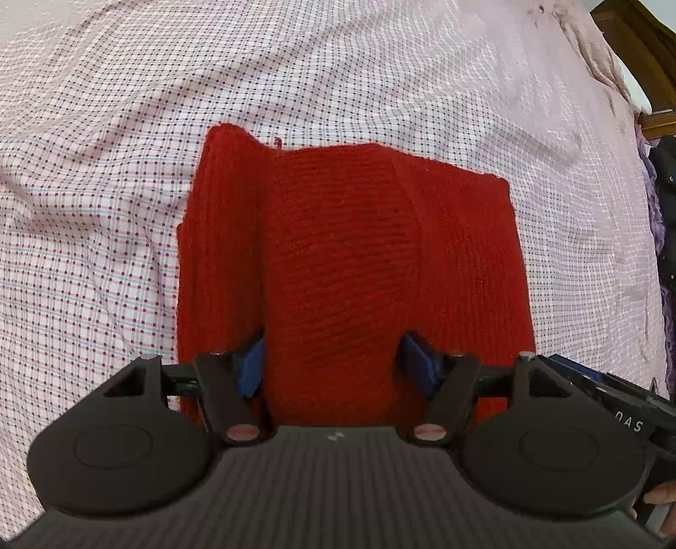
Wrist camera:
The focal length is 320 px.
From the camera, the spot at pixel (554, 202) is more distant than the spot at pixel (92, 220) by 7.1in.
distance from the spot at pixel (379, 82) to the spot at pixel (436, 422) is roughly 11.4in
The distance from the spot at pixel (586, 157) to the spot at pixel (108, 376) is 27.0in.
Relative to the camera, the spot at pixel (84, 387) sits at a depth of 5.4in.
Between the spot at pixel (586, 157) and the spot at pixel (379, 82), the object deeper in the scene is the spot at pixel (586, 157).
Weighing the spot at pixel (108, 376) against the spot at pixel (436, 422) for camera distance, the nearer is the spot at pixel (436, 422).
From the spot at pixel (84, 387) to the spot at pixel (554, 202) it is 19.8in.
